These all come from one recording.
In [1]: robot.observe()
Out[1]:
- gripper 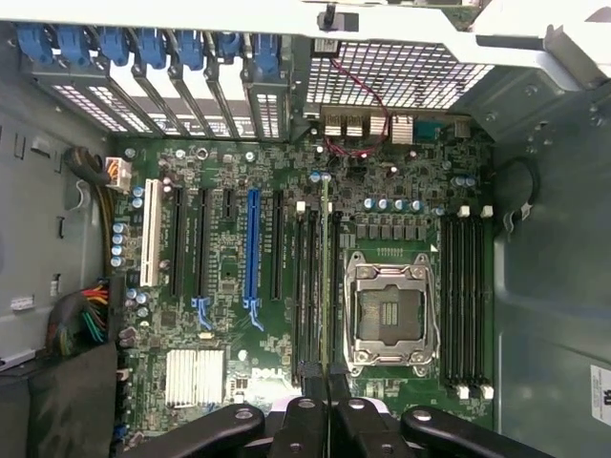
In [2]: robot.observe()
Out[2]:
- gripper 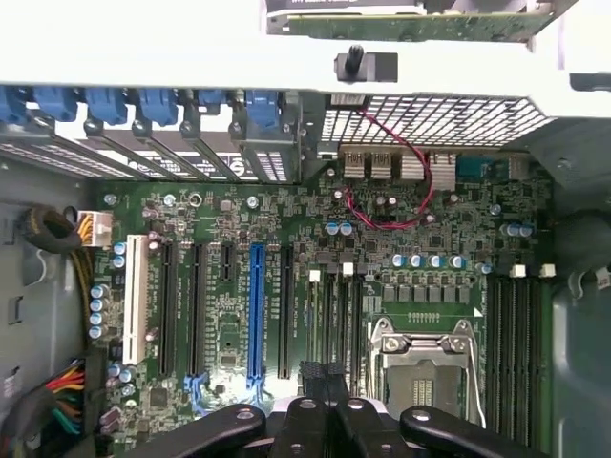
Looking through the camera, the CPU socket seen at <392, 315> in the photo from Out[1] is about 31.3 centimetres away.
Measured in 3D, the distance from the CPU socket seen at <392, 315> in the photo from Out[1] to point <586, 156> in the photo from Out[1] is 17.4 centimetres.
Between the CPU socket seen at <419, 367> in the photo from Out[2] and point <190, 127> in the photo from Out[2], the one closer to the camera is point <190, 127> in the photo from Out[2].
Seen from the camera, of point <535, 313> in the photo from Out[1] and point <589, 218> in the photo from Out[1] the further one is point <535, 313> in the photo from Out[1].
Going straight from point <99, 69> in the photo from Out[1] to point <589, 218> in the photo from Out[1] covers 29.4 centimetres.
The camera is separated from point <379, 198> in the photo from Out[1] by 32.2 centimetres.
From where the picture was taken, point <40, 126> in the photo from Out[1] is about 22.6 centimetres away.
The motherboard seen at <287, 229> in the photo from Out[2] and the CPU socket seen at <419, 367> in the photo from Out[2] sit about 13.4 centimetres from each other.
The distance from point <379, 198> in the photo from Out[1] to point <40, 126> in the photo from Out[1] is 24.7 centimetres.
